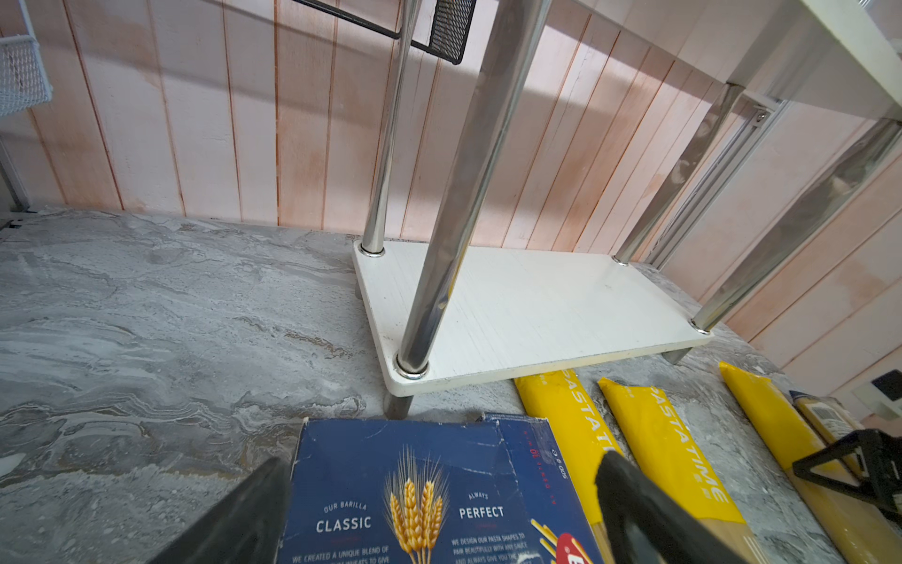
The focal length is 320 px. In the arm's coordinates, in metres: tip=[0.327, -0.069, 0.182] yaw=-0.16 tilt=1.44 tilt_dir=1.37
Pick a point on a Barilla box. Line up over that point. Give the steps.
Barilla box: pixel (415, 492)
Spot straight below the gripper: below the picture
Error right in the picture ≈ 0.009 m
Error up in the picture ≈ 0.038 m
Picture right, in the arm's axes = (cos(yaw), sin(yaw)) = (cos(-0.16), sin(-0.16)) = (0.987, -0.159)
Picture up, in the arm's axes = (-sin(yaw), cos(yaw)) = (0.159, 0.987)
Move = error right × picture right + error up × picture up = 0.009 × (0.987, -0.159) + 0.038 × (0.159, 0.987) = (0.015, 0.036) m
Goal = tip + move = (0.327, -0.069) + (0.015, 0.036) = (0.342, -0.033) m
Distance to move = √(0.015² + 0.036²) = 0.039 m
Lined up to begin with (within 0.02 m)? 0.039 ≥ 0.02, so no
